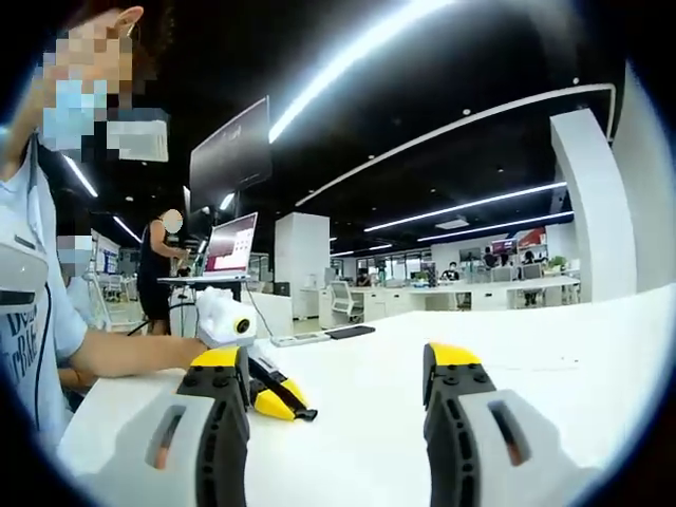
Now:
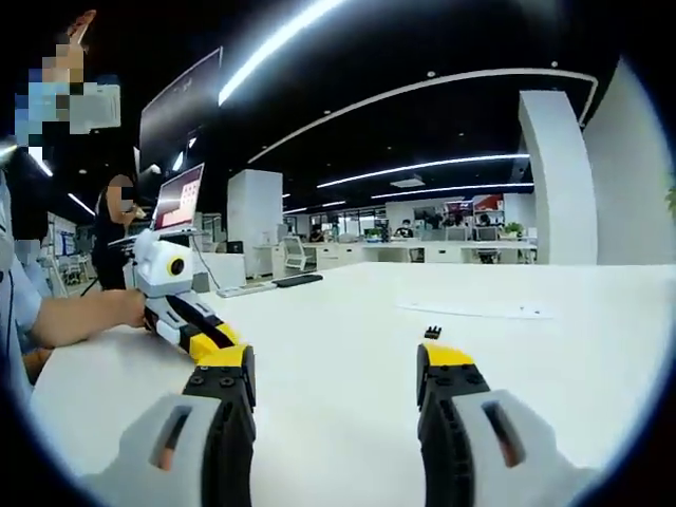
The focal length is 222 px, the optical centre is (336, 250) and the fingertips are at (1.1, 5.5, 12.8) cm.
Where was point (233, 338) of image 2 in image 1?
[297, 394]
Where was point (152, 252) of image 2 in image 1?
[217, 310]
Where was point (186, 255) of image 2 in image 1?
[251, 315]
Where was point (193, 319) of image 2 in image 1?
[259, 375]
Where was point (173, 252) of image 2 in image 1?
[239, 313]
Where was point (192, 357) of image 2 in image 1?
[258, 410]
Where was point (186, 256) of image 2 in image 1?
[251, 316]
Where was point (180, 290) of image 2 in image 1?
[243, 345]
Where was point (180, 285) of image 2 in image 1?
[243, 341]
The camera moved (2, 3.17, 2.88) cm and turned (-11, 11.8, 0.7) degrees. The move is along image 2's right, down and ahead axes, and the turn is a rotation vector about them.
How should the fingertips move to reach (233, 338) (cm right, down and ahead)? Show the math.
In image 1: (297, 394)
Lens distortion: too large to triangulate
Depth by eye ≈ 21.8 cm
Right of the camera ≈ -11.6 cm
Down from the camera ≈ 9.9 cm
From the fingertips = (right, down, depth) − fingertips = (-11.6, 9.9, 21.8) − (1.1, 5.5, 12.8) = (-12.7, 4.4, 9.0) cm
Would closing now pinch that exact spot? no
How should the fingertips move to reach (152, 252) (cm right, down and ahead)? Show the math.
In image 1: (217, 310)
Lens distortion: too large to triangulate
Depth by eye ≈ 19.8 cm
Right of the camera ≈ -22.0 cm
Down from the camera ≈ 0.3 cm
From the fingertips = (right, down, depth) − fingertips = (-22.0, 0.3, 19.8) − (1.1, 5.5, 12.8) = (-23.1, -5.2, 7.0) cm
Would closing now pinch that exact spot? no
